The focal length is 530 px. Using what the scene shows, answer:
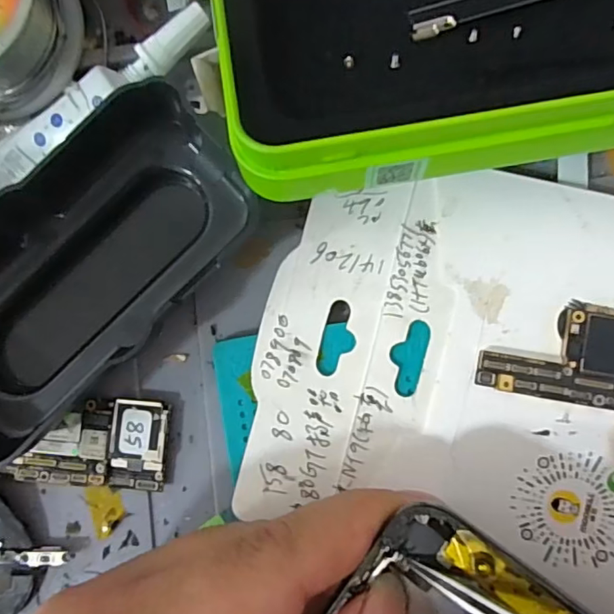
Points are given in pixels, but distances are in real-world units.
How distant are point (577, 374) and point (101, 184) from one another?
0.479 ft

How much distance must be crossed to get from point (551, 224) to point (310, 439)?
0.093 metres

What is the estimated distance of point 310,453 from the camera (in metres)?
0.151

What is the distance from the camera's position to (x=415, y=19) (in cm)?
13.0

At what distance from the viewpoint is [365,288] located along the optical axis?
15.6 cm

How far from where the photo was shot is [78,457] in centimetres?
15.6

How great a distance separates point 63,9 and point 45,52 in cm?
1.4

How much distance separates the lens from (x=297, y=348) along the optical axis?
15.4 centimetres

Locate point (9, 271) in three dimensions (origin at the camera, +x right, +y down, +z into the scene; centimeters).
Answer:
(-8.8, -1.0, 15.4)

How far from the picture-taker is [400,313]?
0.155 m

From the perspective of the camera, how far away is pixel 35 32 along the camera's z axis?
0.521 feet

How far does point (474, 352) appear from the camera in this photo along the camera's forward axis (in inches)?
5.97

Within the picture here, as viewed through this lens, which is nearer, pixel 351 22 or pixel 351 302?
pixel 351 22

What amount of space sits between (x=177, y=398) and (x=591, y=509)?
12.3cm

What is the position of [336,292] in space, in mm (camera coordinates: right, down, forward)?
(9, -4, 156)

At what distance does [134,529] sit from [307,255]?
0.321 feet

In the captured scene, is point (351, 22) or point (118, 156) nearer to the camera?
point (351, 22)

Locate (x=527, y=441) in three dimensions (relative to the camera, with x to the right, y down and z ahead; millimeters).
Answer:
(62, 38, 150)

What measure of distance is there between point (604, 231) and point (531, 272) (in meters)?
0.023

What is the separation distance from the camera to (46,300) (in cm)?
16.6

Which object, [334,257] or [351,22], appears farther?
[334,257]
